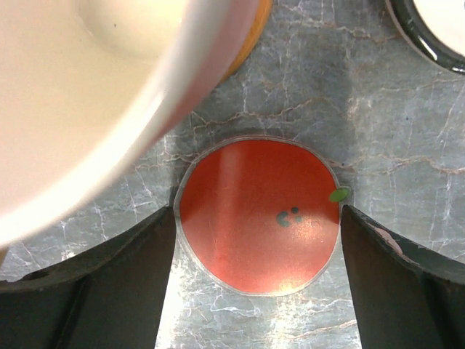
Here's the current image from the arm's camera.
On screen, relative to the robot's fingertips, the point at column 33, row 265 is lower.
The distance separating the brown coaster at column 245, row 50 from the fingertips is 73 mm.
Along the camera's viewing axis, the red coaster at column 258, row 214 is 150 mm out.
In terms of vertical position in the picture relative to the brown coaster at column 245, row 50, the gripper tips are further down.
